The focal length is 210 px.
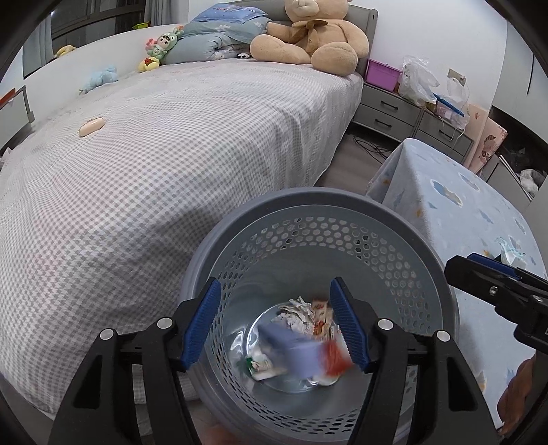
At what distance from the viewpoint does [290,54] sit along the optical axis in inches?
32.03

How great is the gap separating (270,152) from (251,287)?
0.627 feet

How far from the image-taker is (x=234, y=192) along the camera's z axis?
0.772ft

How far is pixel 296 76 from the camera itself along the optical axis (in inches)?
18.56

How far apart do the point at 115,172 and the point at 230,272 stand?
157 mm

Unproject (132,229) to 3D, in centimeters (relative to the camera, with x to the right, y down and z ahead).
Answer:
(-11.0, -0.3, 13.6)

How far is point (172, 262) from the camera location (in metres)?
0.181

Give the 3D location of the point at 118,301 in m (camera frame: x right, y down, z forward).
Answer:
(-0.129, 0.056, 0.131)

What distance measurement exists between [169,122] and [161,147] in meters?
0.069

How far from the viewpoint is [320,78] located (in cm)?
57.0

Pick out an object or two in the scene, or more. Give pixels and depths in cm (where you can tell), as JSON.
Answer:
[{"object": "checked cover", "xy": [154, 154], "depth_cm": 17.0}, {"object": "grey perforated waste basket", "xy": [343, 212], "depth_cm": 24.0}, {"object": "teddy bear", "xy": [308, 41]}, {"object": "lilac box", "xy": [291, 349]}]

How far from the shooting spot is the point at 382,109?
1.134m

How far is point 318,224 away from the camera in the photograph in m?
0.257

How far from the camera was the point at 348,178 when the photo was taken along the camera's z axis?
102.7cm

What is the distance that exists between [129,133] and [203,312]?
0.804ft

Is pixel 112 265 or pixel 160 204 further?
pixel 160 204

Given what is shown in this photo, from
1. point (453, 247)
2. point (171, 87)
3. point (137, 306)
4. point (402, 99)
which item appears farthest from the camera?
point (402, 99)

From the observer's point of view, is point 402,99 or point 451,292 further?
point 402,99
